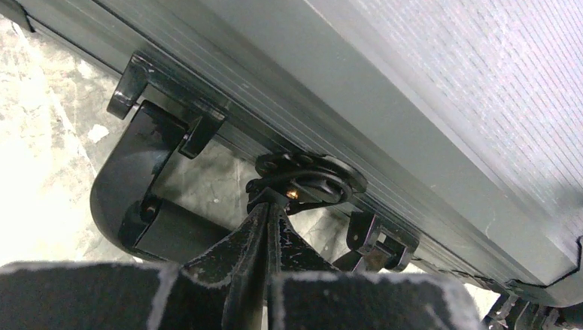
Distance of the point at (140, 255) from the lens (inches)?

5.1 in

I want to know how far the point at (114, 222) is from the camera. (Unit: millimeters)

120 mm

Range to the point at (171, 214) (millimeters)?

129 mm

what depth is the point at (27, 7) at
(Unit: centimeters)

10.4 cm

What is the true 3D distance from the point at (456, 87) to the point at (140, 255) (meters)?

0.130 m

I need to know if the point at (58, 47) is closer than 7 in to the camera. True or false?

true

